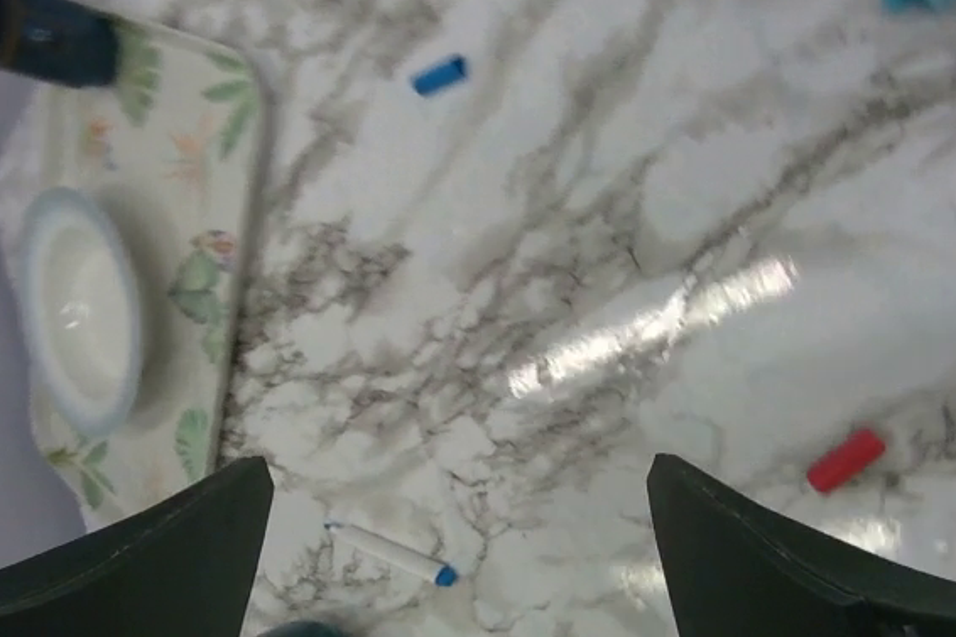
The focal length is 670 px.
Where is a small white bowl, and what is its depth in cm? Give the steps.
Pixel: (80, 286)
Opposite edges: (73, 190), (88, 435)
Apparent size = √((88 - 73)² + (435 - 190)²) = 245 px
Real size ≈ 20.2 cm
Depth = focal length · real size / apparent size = 670 · 20.2 / 245 = 55.2 cm
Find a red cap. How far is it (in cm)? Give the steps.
Pixel: (863, 446)
Opposite edges: (812, 486), (878, 436)
Apparent size = √((878 - 812)² + (486 - 436)²) = 83 px
Real size ≈ 3.2 cm
Depth = focal length · real size / apparent size = 670 · 3.2 / 83 = 25.8 cm
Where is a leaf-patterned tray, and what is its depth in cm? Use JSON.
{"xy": [162, 146], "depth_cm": 51.4}
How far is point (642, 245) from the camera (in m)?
0.311
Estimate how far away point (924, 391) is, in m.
0.254
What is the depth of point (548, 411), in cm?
35.4
